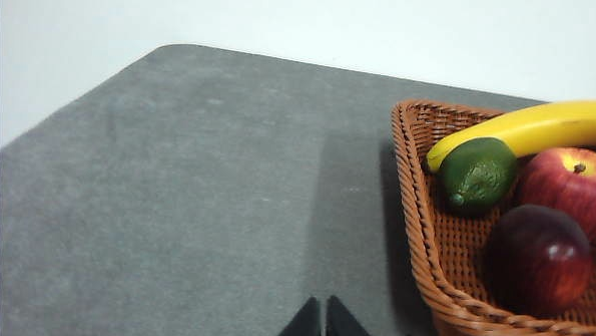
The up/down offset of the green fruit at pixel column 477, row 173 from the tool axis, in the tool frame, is 0.030 m down.
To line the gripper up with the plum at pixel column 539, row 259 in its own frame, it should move 0.122 m right and 0.052 m down.
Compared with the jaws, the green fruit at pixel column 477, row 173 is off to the right.
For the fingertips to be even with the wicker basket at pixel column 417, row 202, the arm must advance 0.162 m.
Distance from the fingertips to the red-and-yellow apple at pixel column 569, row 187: 0.258 m.
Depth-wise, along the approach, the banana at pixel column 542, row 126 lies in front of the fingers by 0.294 m.
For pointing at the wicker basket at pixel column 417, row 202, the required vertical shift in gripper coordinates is down.
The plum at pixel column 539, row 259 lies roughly 0.184 m from the fingertips.
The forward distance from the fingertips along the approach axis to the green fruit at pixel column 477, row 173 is 0.227 m.
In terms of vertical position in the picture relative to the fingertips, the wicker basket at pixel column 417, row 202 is further up.
